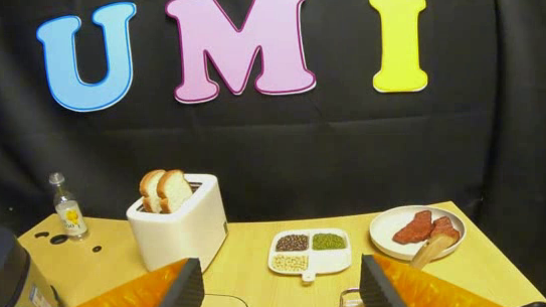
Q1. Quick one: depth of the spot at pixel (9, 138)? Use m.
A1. about 0.733 m

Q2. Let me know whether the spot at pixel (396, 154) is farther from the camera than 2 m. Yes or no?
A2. no

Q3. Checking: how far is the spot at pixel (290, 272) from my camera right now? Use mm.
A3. about 561 mm

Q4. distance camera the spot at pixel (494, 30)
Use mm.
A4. about 793 mm

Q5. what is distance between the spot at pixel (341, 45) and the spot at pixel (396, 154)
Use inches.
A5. about 15.0 in

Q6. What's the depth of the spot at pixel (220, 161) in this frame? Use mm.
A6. about 839 mm

